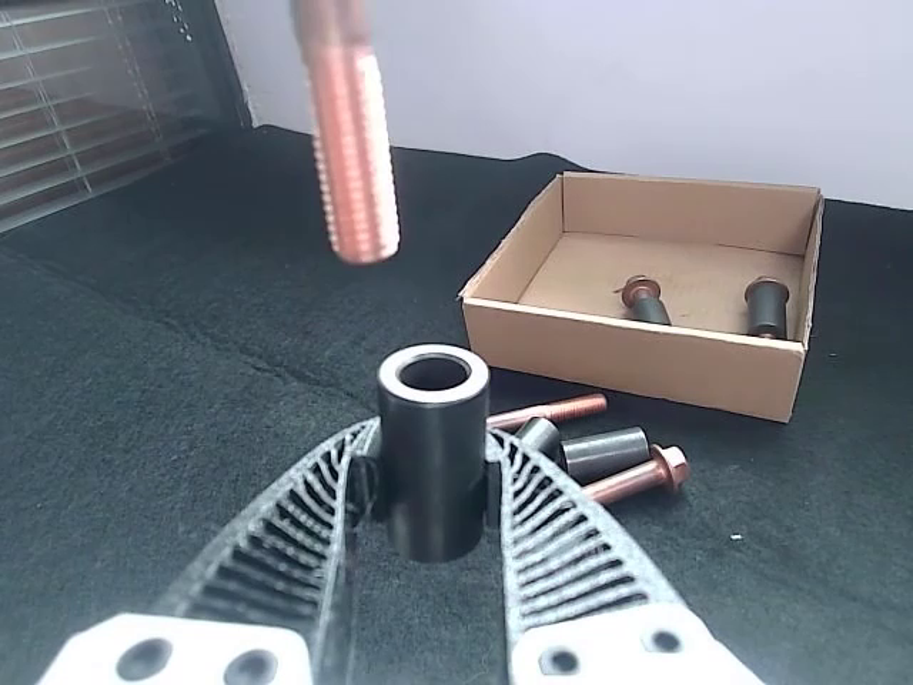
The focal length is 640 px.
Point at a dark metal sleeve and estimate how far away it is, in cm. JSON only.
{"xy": [432, 531], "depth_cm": 12.4}
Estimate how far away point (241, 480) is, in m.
0.30
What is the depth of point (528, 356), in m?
0.32
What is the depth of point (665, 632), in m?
0.08
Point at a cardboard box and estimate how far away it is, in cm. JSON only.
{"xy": [544, 310], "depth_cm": 30.1}
